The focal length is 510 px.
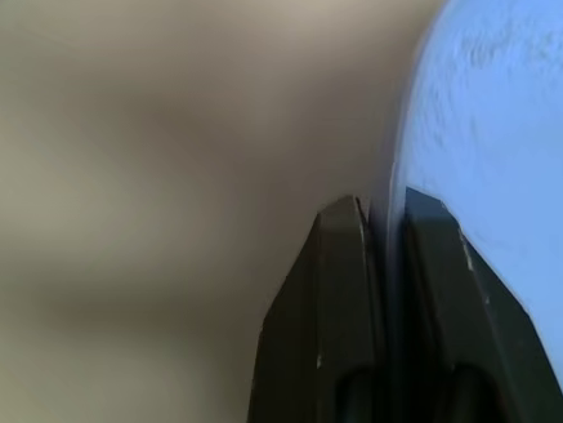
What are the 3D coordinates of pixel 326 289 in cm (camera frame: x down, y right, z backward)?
(1.0, 0.6, -6.9)

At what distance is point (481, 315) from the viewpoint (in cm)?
6.4

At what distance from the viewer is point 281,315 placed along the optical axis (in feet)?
0.23

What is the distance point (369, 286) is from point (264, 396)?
19 millimetres

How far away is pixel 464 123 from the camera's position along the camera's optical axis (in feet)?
0.41

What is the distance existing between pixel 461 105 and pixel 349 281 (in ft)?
0.25

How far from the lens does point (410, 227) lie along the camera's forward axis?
0.243ft

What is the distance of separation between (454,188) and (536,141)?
45 mm

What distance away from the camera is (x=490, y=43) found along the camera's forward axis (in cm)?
13.3

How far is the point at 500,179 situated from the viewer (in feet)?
0.42

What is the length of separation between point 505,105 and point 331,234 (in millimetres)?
88

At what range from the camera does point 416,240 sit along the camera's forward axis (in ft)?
0.24

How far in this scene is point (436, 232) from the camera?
73mm

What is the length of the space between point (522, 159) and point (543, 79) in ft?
0.10

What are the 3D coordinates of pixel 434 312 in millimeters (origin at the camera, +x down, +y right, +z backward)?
(13, 20, -64)

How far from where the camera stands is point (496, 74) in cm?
13.4

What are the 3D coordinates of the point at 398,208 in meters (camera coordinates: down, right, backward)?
(-0.001, 0.019, -0.080)
